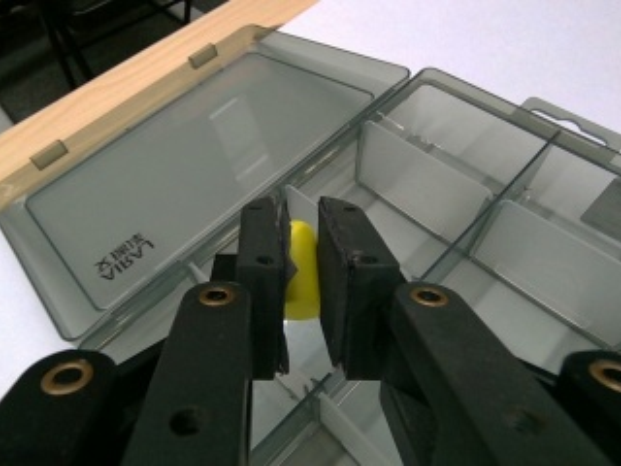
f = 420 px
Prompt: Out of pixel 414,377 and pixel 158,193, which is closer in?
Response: pixel 414,377

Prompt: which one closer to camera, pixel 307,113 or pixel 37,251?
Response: pixel 37,251

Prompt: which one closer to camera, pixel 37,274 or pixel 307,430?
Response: pixel 307,430

